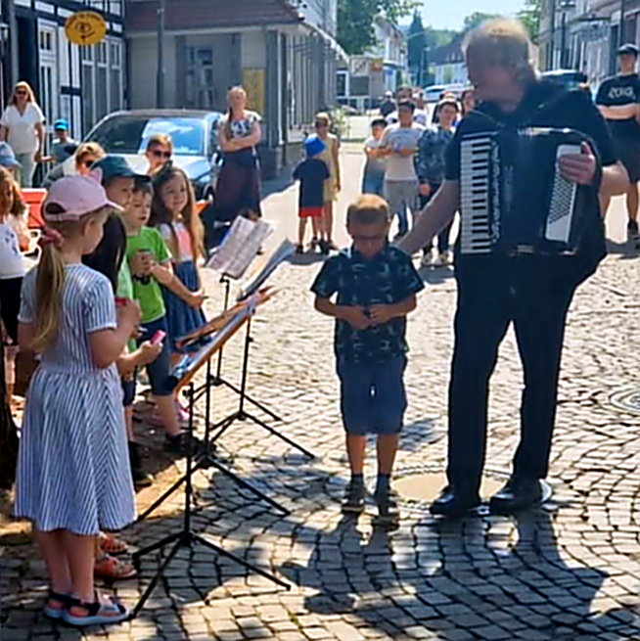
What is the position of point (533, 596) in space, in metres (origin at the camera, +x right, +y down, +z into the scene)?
(0.82, 1.06, 4.88)

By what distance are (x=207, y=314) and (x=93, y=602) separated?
648 cm

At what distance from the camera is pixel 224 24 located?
2905 cm

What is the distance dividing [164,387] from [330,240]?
34.5 ft

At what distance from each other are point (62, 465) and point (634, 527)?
2.63m

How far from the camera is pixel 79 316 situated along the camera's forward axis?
4.31 meters

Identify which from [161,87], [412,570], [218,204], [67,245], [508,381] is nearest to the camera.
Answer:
[67,245]

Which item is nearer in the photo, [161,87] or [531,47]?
[531,47]

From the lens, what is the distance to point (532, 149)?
558cm

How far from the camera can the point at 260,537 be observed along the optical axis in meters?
5.59

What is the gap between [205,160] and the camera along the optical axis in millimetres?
17719

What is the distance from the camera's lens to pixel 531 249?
564cm

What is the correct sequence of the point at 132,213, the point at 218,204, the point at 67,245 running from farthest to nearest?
the point at 218,204 → the point at 132,213 → the point at 67,245

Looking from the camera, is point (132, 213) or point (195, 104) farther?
point (195, 104)

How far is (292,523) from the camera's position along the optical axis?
19.0 ft

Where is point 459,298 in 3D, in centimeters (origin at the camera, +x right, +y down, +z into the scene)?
(65, -10, 592)

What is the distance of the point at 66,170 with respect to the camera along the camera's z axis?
10.9 metres

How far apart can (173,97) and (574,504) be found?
27274mm

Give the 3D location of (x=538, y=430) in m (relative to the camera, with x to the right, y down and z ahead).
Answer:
(1.05, 0.52, 6.08)

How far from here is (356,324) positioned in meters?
5.78

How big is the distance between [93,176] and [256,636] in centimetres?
213

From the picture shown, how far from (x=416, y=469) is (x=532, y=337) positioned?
43.1 inches

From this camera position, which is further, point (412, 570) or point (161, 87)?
point (161, 87)
